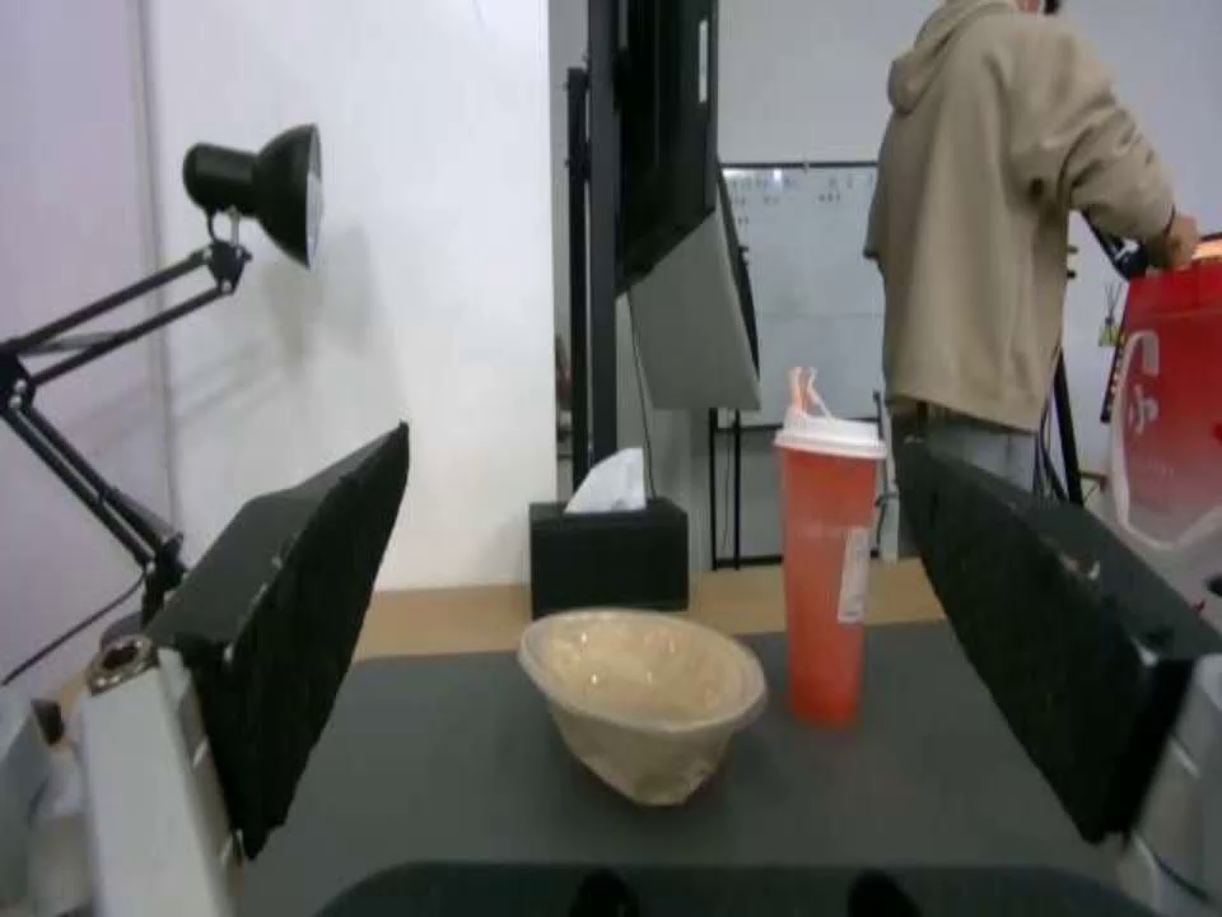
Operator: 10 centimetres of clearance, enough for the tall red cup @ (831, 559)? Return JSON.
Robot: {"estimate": true}
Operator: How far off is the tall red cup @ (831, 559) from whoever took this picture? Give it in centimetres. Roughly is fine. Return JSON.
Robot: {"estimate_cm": 50}
